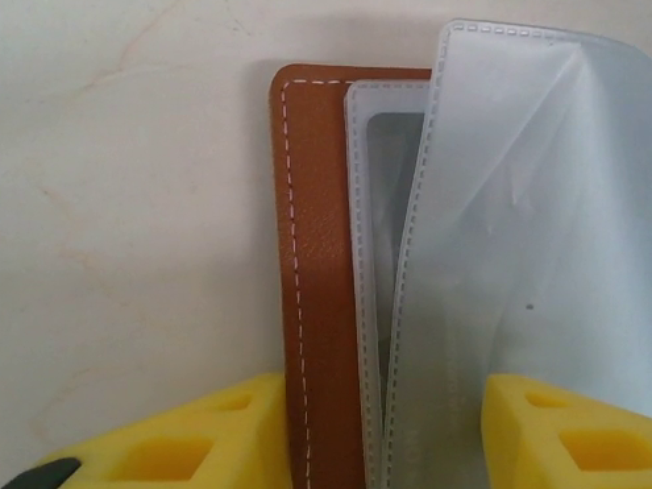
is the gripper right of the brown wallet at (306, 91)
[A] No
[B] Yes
B
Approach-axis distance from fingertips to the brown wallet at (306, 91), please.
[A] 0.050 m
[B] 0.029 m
B
